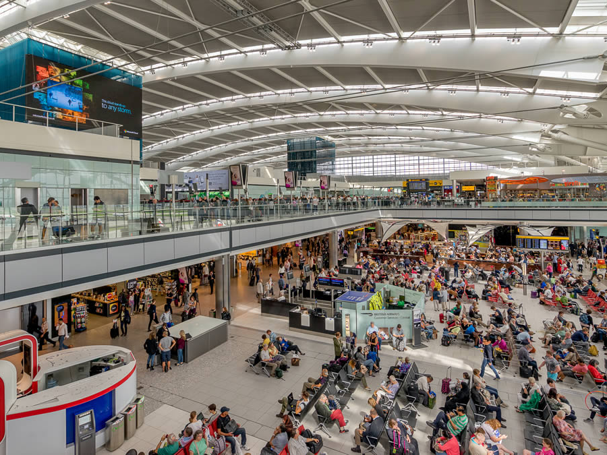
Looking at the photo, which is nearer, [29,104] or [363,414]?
[363,414]

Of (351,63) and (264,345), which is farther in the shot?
(351,63)

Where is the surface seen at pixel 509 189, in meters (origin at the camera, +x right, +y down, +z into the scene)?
(23.40, -4.38, 42.77)

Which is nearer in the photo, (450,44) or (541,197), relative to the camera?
(450,44)

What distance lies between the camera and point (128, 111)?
20.3 meters

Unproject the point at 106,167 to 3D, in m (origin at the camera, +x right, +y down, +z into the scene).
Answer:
(-9.12, -2.78, 16.38)

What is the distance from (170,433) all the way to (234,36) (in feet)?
60.3

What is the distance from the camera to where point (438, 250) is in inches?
1246

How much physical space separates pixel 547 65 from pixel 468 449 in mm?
15953

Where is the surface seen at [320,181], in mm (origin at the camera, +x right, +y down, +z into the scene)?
(1524, -4424, 35221)

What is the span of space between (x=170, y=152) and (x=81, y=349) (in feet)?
151

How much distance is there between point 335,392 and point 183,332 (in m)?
5.30

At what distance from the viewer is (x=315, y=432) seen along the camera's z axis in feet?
26.2

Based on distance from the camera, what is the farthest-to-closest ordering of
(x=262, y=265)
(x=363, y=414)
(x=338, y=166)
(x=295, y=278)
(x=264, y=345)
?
1. (x=338, y=166)
2. (x=262, y=265)
3. (x=295, y=278)
4. (x=264, y=345)
5. (x=363, y=414)

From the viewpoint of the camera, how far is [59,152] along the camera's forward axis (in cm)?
1419

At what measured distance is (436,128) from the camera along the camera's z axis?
3944 centimetres

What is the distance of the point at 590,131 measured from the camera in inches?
1148

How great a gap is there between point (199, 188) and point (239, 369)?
2508cm

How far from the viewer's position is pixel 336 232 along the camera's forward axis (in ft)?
90.9

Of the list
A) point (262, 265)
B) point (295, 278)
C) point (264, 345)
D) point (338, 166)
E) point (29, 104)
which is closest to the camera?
point (264, 345)

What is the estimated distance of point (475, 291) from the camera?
68.0 ft

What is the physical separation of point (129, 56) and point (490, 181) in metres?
35.0

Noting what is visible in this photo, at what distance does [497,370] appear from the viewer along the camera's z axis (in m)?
11.1
